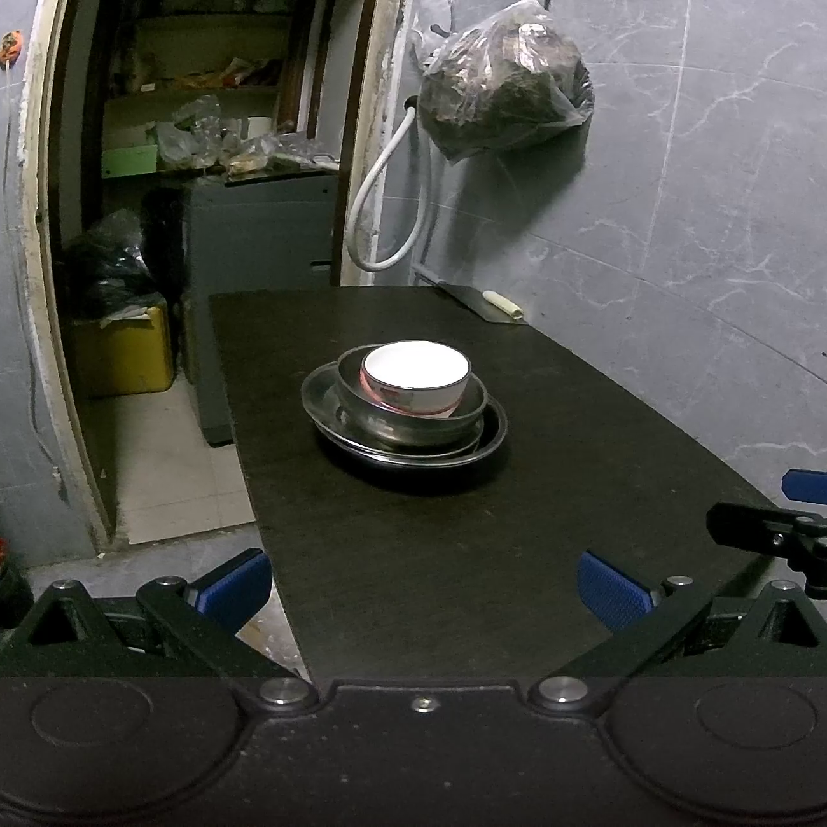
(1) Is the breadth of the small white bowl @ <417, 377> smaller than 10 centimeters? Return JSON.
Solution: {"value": true}
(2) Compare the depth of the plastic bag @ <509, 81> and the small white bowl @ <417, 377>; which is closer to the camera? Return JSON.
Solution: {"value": "small white bowl"}
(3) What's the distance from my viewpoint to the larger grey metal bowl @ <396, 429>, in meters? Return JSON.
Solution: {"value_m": 0.354}
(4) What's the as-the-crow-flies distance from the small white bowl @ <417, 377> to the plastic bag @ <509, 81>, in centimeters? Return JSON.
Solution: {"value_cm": 46.7}
